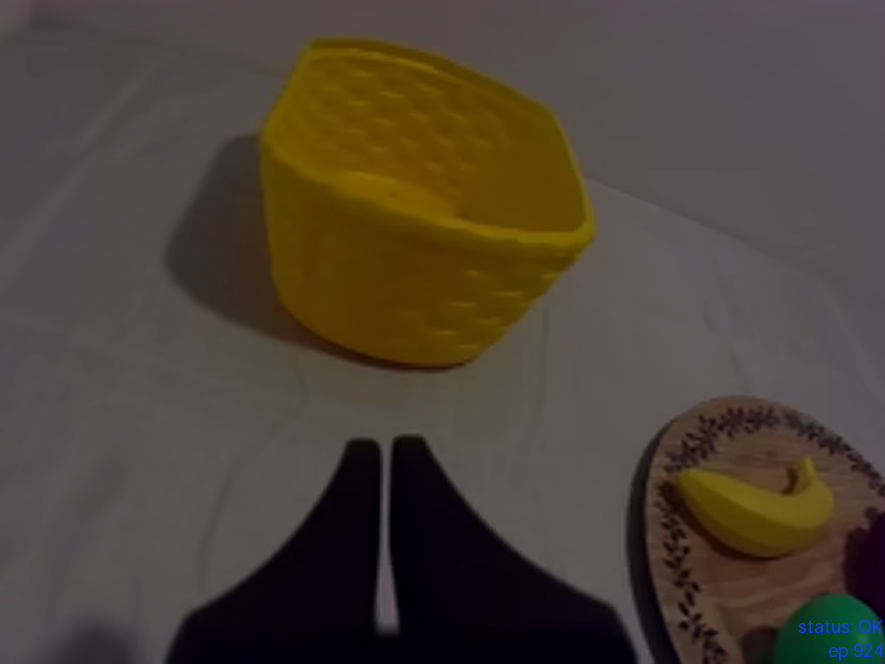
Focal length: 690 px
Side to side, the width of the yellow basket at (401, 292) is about 7in.
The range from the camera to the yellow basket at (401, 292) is 14in.
